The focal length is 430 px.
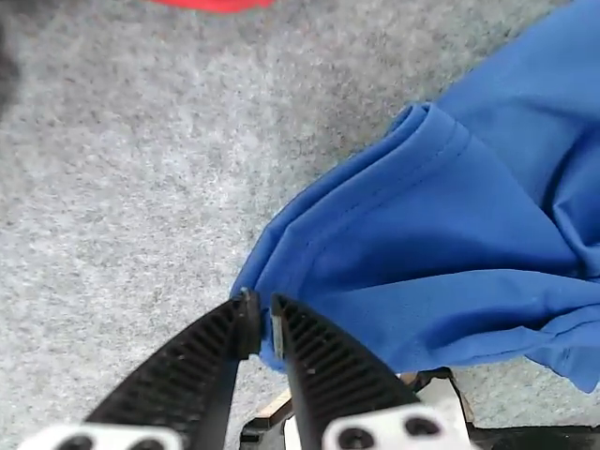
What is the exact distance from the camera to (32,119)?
0.498 feet

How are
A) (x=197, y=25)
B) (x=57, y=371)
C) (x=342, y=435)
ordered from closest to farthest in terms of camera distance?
(x=342, y=435) < (x=197, y=25) < (x=57, y=371)

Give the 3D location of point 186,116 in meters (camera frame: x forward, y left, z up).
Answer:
(0.155, 0.038, 0.038)

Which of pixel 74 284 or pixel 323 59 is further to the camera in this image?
pixel 74 284

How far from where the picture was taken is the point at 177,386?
8.8cm

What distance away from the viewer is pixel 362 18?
0.14m

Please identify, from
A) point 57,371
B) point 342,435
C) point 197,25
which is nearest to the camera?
point 342,435

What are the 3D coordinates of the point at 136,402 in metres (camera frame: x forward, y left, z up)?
(0.083, 0.030, -0.035)

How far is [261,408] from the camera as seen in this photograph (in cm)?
24.5

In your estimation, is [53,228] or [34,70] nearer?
[34,70]

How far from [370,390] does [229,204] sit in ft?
0.35

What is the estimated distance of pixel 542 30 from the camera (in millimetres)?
142

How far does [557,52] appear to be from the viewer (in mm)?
139

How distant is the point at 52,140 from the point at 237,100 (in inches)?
2.71

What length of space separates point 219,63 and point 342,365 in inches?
4.21

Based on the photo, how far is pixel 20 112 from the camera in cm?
15.0

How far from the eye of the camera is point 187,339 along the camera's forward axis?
0.334ft

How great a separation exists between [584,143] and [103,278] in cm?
20.0

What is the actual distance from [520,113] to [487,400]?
186 mm

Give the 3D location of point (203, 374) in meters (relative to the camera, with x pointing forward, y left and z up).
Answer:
(0.091, 0.018, -0.033)

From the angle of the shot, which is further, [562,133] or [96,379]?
[96,379]

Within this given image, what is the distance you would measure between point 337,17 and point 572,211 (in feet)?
0.38

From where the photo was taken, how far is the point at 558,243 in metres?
0.17
